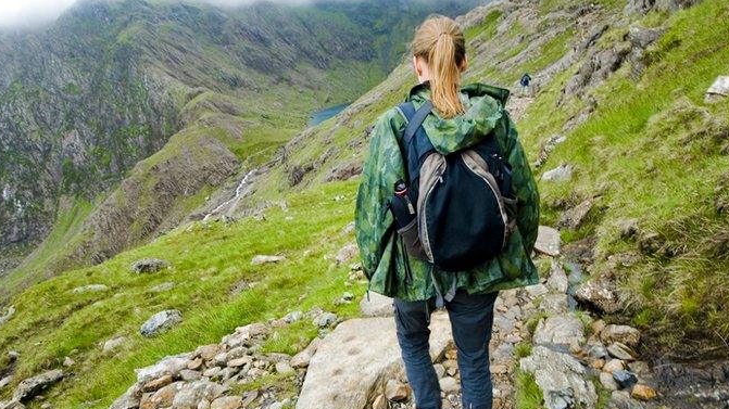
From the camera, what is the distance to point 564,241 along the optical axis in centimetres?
947

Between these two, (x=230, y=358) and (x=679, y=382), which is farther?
(x=230, y=358)

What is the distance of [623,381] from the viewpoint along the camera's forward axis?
5439 millimetres

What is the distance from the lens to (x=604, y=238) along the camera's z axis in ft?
26.7

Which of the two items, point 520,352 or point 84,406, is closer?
point 520,352

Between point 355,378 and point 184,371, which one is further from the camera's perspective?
point 184,371

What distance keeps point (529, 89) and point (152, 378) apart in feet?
143

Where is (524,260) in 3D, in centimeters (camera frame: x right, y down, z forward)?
(165, 58, 453)

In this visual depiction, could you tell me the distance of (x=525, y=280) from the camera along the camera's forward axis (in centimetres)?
454

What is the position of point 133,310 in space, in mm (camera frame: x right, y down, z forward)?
(-8908, 4119, 17446)

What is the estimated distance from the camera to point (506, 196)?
4361 mm

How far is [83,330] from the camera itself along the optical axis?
16465 mm

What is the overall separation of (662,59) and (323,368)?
47.0ft

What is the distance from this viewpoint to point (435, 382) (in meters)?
5.10

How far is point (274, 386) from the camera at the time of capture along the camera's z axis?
720 cm

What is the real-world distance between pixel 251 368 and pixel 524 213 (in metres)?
5.64

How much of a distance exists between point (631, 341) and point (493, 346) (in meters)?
1.91

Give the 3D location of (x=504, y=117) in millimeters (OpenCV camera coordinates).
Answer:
(1398, -862, 4395)

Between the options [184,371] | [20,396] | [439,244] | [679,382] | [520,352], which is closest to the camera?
[439,244]

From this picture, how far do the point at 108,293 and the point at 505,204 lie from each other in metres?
22.3

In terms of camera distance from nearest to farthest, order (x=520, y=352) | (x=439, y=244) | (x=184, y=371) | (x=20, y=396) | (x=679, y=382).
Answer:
(x=439, y=244)
(x=679, y=382)
(x=520, y=352)
(x=184, y=371)
(x=20, y=396)

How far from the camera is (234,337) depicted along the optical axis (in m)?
9.42

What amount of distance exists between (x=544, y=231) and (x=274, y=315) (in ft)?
22.0
